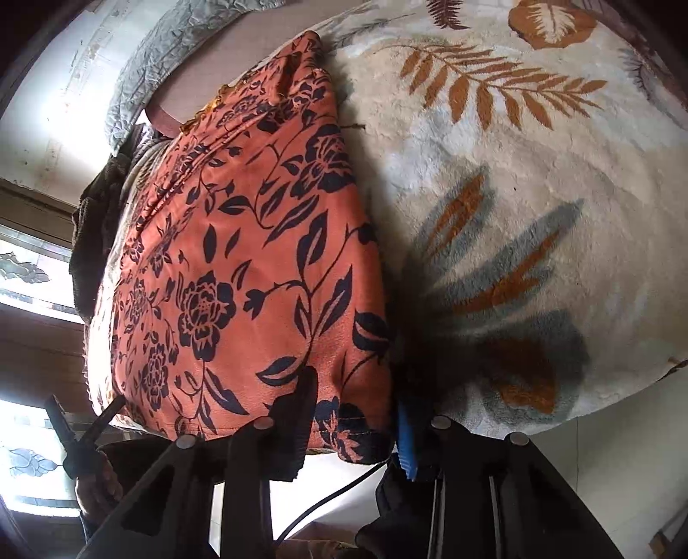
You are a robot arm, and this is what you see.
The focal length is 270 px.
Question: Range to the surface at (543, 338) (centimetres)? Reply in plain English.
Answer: The surface at (543, 338) sits 8.7 cm from the camera.

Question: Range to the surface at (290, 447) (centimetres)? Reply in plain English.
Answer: The surface at (290, 447) sits 7.2 cm from the camera.

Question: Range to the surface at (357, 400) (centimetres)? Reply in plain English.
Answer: The surface at (357, 400) sits 10.2 cm from the camera.

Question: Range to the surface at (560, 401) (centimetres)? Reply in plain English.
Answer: The surface at (560, 401) sits 8.5 cm from the camera.

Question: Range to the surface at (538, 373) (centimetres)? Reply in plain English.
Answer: The surface at (538, 373) sits 8.9 cm from the camera.

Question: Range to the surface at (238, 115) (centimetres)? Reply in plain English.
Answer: The surface at (238, 115) sits 25.1 cm from the camera.

